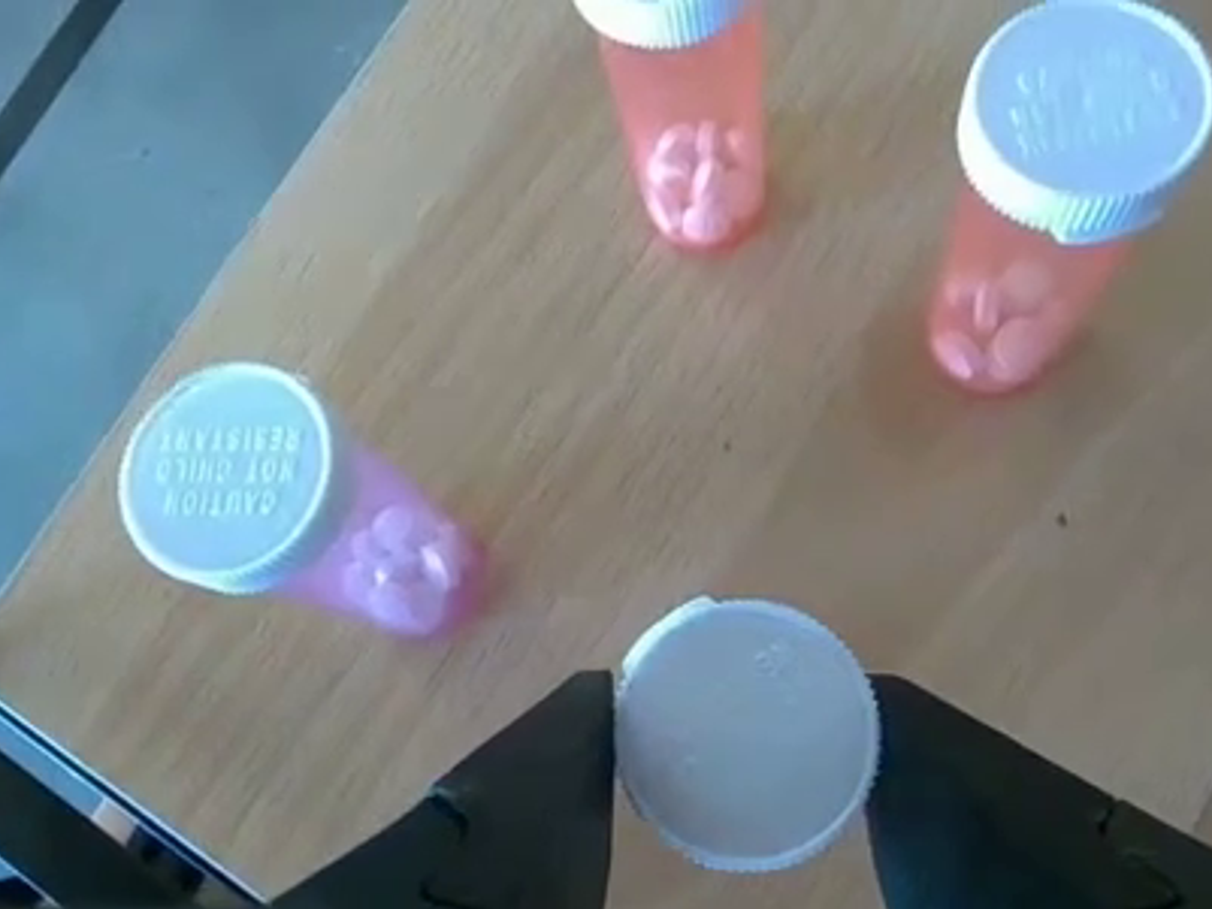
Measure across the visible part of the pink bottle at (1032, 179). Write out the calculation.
Physical span ≈ 2.2 cm
Edge pixels: (960, 133), (1127, 241)
Span in pixels = √((1127 − 960)² + (241 − 133)²) = 199 px
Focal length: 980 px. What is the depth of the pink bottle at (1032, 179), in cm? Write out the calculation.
Depth = focal length × physical span / span in pixels = 980 × 2.2 / 199 = 10.8 cm
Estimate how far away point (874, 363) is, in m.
0.167
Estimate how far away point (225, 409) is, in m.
0.112
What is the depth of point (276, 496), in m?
0.109
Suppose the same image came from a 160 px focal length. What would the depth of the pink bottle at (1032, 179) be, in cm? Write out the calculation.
Depth = focal length × physical span / span in pixels = 160 × 2.2 / 199 = 1.8 cm
